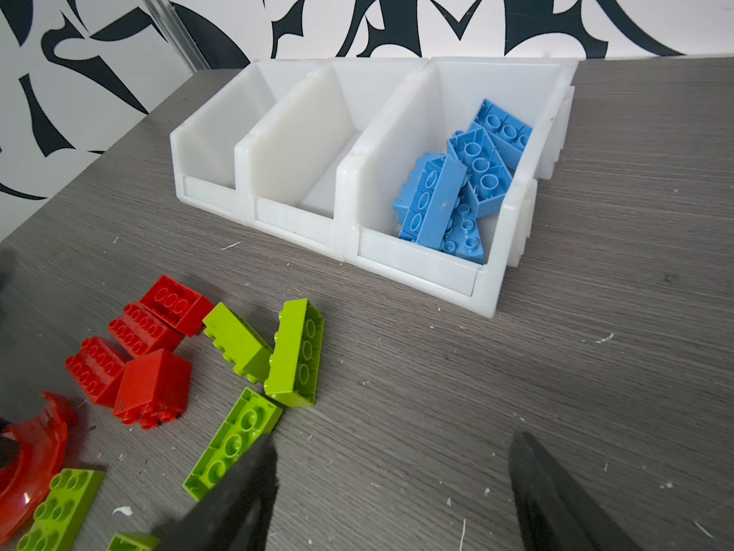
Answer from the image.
If the light blue lego near (508, 130) should be pushed away from the green brick near (61, 511), do the fingers go on its left or right side in the camera image? -> Left
A vertical partition drawn in the image halfway between the green brick near (61, 511) and the light blue lego near (508, 130) splits the picture in two. Which part holds the light blue lego near (508, 130): left or right? -> Right
When a scanner sweeps this picture from top to bottom, does it reach the light blue lego near (508, 130) later than the green brick near (61, 511)? -> No
